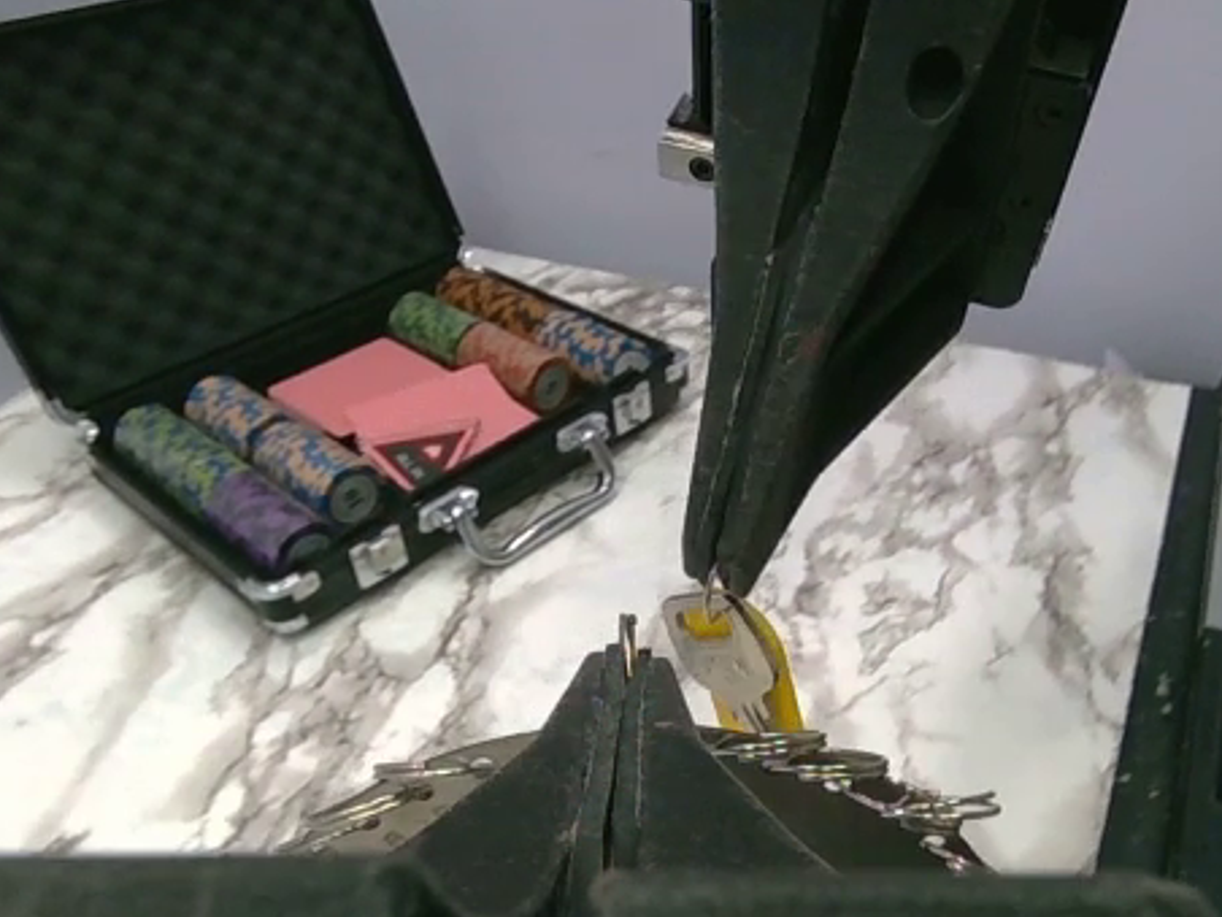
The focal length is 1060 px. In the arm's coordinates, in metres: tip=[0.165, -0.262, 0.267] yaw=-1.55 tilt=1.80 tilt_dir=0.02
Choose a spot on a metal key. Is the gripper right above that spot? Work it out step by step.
Metal key: at (731, 661)
Where the gripper would land: below the picture
Error right in the picture ≈ 0.016 m
Error up in the picture ≈ 0.028 m
Picture right, in the arm's axes = (cos(yaw), sin(yaw)) = (cos(-1.55), sin(-1.55)) = (0.021, -1.000)
Picture up, in the arm's axes = (-sin(yaw), cos(yaw)) = (1.000, 0.021)
Move = error right * picture right + error up * picture up = 0.016 * (0.021, -1.000) + 0.028 * (1.000, 0.021) = (0.028, -0.015) m
Goal = tip + move = (0.165, -0.262) + (0.028, -0.015) = (0.193, -0.277) m
Length of the move = sqrt(0.028^2 + (-0.015)^2) = 0.032 m
Lined up (within 0.02 m)? 0.032 >= 0.02, so no
